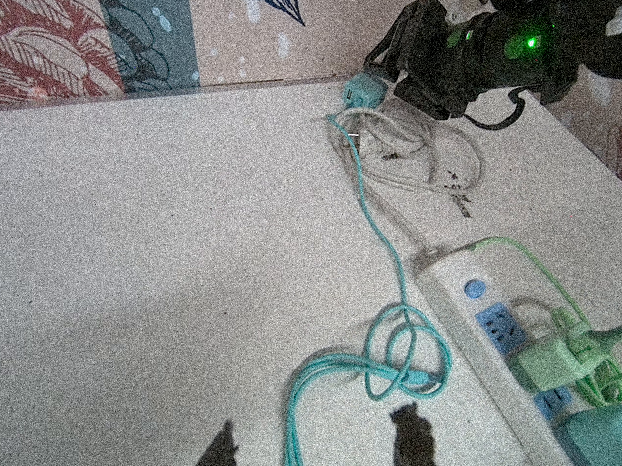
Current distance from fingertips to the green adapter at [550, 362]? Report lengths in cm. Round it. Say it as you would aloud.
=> twenty-one centimetres
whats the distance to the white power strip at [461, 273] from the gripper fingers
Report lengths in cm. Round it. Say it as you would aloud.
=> twenty-four centimetres
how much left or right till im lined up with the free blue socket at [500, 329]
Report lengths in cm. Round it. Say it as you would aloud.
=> sixteen centimetres to the right
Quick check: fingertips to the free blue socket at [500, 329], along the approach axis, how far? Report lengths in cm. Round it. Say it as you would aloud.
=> fifteen centimetres
